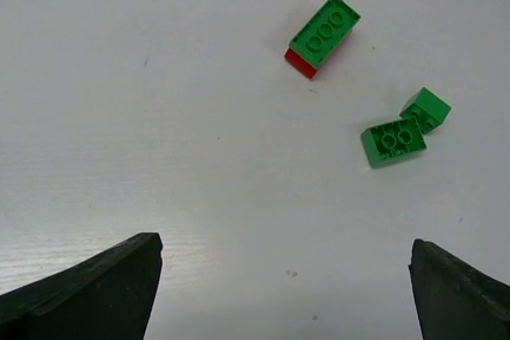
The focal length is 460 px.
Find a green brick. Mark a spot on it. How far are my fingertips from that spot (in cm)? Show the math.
Where the fingertips would meet: at (282, 247), depth: about 14.9 cm
Green brick: at (333, 20), depth: about 39.4 cm
Ahead = object depth - fingertip depth = 39.4 - 14.9 = 24.5 cm
Right of the fingertips: about 3.4 cm
Down from the fingertips: about -16.6 cm
Distance = sqrt(ahead^2 + right^2 + down^2) = sqrt(24.5^2 + 3.4^2 + (-16.6)^2) = 29.8 cm
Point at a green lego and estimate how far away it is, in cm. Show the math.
Pixel: (428, 109)
Edges: (411, 100), (441, 123)
Size in pixels = sqrt((441 - 411)^2 + (123 - 100)^2) = 38 px
Actual size: about 3.3 cm
Depth = focal length * actual size / size in pixels = 460 * 3.3 / 38 = 39.9 cm
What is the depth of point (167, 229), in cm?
36.0
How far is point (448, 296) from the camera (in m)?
0.111
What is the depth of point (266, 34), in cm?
41.1
